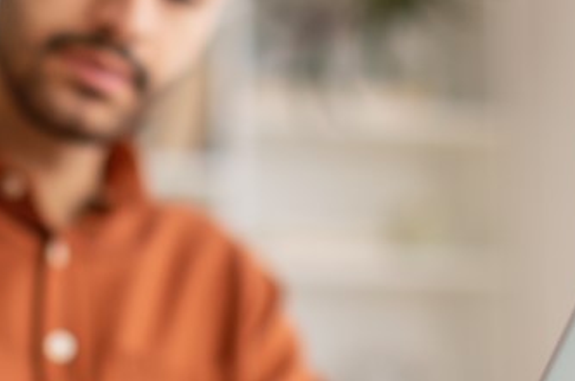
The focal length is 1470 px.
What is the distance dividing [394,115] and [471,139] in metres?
0.22

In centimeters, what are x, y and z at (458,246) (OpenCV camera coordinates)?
(43, 14, 372)

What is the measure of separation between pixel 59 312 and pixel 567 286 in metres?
2.06

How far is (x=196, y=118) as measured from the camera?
330 centimetres

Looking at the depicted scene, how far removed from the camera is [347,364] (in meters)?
3.57

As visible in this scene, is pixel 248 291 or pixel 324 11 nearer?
pixel 248 291

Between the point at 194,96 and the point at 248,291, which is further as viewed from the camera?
the point at 194,96

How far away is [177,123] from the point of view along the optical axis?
3277mm

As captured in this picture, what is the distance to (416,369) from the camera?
144 inches

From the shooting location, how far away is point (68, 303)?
60.4 inches

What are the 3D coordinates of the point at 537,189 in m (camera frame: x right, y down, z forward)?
(0.59, 0.00, 3.52)

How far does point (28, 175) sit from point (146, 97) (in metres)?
0.16

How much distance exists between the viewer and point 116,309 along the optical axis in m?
1.57

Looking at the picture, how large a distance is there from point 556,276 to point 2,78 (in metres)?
2.06

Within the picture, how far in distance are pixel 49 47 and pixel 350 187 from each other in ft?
7.12

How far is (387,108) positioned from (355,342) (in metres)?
0.58

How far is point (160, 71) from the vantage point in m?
1.61

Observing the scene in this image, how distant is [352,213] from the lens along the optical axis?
12.0ft

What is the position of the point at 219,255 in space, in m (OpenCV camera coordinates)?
(-0.08, 0.08, 1.73)

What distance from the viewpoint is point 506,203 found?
365 centimetres

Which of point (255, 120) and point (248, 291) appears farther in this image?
point (255, 120)
